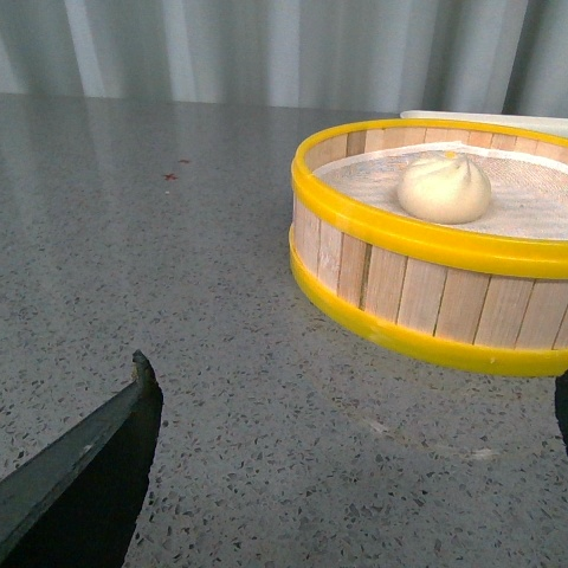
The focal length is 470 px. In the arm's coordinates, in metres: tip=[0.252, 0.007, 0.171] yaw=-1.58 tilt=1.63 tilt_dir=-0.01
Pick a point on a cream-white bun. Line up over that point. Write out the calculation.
Cream-white bun: at (445, 189)
Where the gripper would land: below the image
Gap right in the image ≈ 0.070 m
Gap up in the image ≈ 0.194 m
Image right, in the arm's axes = (cos(yaw), sin(yaw)) = (cos(-1.58), sin(-1.58)) = (-0.009, -1.000)
Image up, in the arm's axes = (-sin(yaw), cos(yaw)) = (1.000, -0.009)
Move = gap right * image right + gap up * image up = 0.070 * (-0.009, -1.000) + 0.194 * (1.000, -0.009) = (0.193, -0.072) m
Goal = tip + move = (0.252, 0.007) + (0.193, -0.072) = (0.445, -0.065) m
Distance to move = sqrt(0.193^2 + (-0.072)^2) = 0.206 m
Lined up before the move (within 0.02 m)? 0.206 >= 0.02, so no
